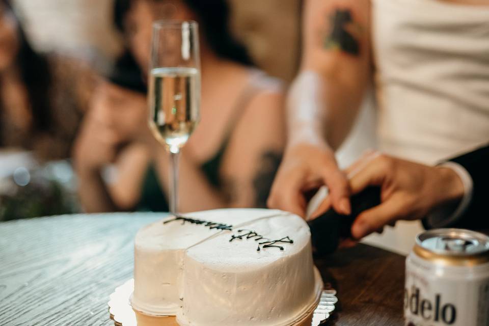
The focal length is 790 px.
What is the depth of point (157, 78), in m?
0.811
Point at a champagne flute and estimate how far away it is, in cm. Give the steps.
Pixel: (174, 90)
Edge pixels: (173, 213), (174, 20)
Apparent span = √((174 − 173)² + (213 − 20)²) = 193 px
True span ≈ 20.0 cm
Depth = focal length × true span / apparent span = 790 × 20.0 / 193 = 81.9 cm
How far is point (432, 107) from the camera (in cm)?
97.6
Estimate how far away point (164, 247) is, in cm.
68.3
